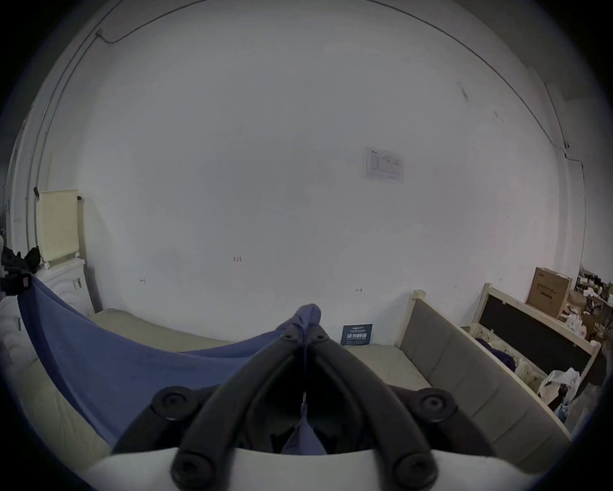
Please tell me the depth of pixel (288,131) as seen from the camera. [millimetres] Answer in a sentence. The camera sees pixel (288,131) at a depth of 756 millimetres.
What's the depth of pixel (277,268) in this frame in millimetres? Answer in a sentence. Looking through the camera, pixel (277,268) is about 871 millimetres away.
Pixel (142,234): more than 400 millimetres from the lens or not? Yep.
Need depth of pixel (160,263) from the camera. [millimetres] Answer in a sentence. In this image, the depth of pixel (160,263) is roughly 816 millimetres.
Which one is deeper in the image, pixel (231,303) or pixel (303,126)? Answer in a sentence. Of pixel (303,126) and pixel (231,303), the one sitting further away is pixel (231,303).
